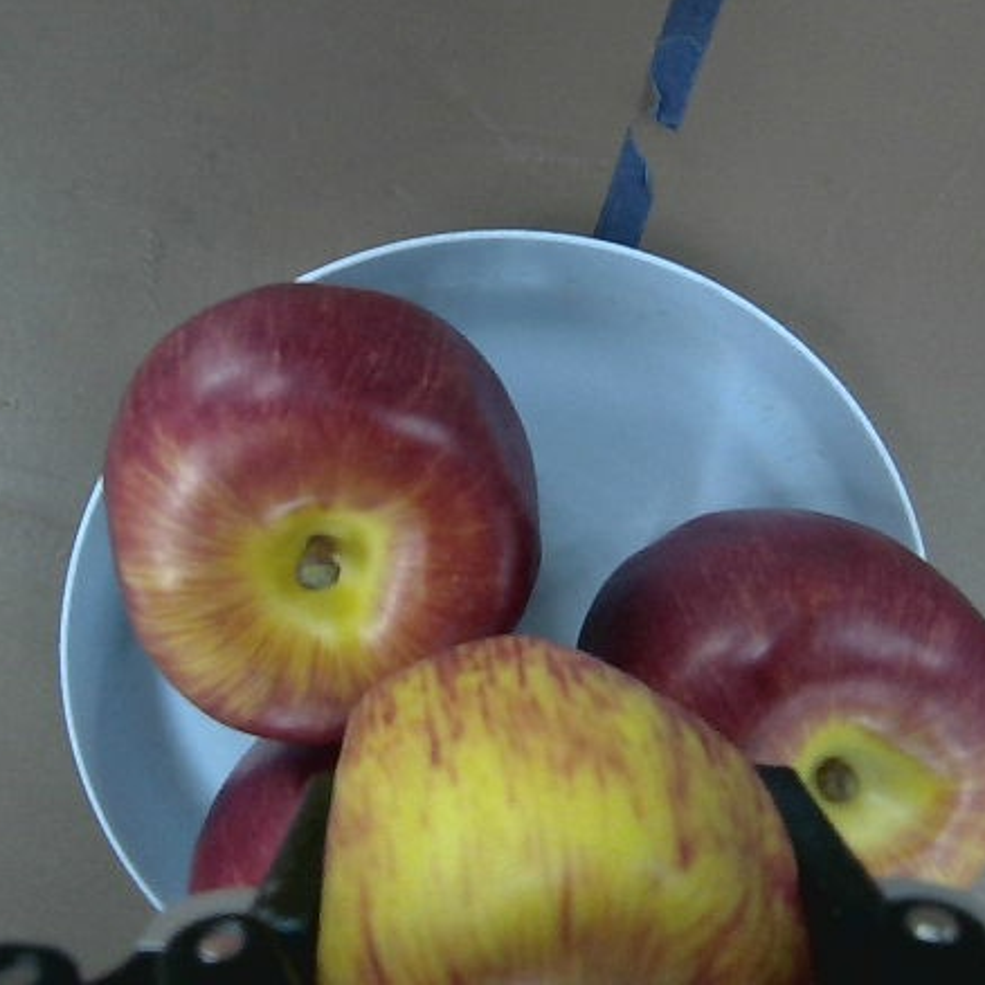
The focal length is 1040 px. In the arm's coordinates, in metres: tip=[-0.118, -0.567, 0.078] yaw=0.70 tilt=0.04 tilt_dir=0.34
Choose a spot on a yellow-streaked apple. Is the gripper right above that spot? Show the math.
Yellow-streaked apple: pixel (558, 828)
Spot straight below the gripper: (514, 662)
Offset right in the image ≈ -0.004 m
Offset up in the image ≈ 0.026 m (as if seen from straight overhead; perspective puts the point's pixel below the landing spot)
Image right, in the arm's axes = (cos(yaw), sin(yaw)) = (cos(0.70), sin(0.70)) = (0.765, 0.644)
Image up, in the arm's axes = (-sin(yaw), cos(yaw)) = (-0.644, 0.765)
Move = offset right * image right + offset up * image up = -0.004 * (0.765, 0.644) + 0.026 * (-0.644, 0.765) = (-0.020, 0.017) m
Goal = tip + move = (-0.118, -0.567) + (-0.020, 0.017) = (-0.138, -0.550) m
Length of the move = sqrt((-0.020)^2 + 0.017^2) = 0.026 m
Lined up (within 0.02 m)? 0.026 >= 0.02, so no
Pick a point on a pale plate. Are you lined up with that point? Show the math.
Pale plate: pixel (740, 387)
Spot straight below the gripper: (514, 662)
Offset right in the image ≈ 0.046 m
Offset up in the image ≈ 0.063 m
Image right, in the arm's axes = (cos(yaw), sin(yaw)) = (cos(0.70), sin(0.70)) = (0.765, 0.644)
Image up, in the arm's axes = (-sin(yaw), cos(yaw)) = (-0.644, 0.765)
Move = offset right * image right + offset up * image up = 0.046 * (0.765, 0.644) + 0.063 * (-0.644, 0.765) = (-0.005, 0.078) m
Goal = tip + move = (-0.118, -0.567) + (-0.005, 0.078) = (-0.123, -0.489) m
Length of the move = sqrt((-0.005)^2 + 0.078^2) = 0.078 m
Lined up (within 0.02 m)? 0.078 >= 0.02, so no
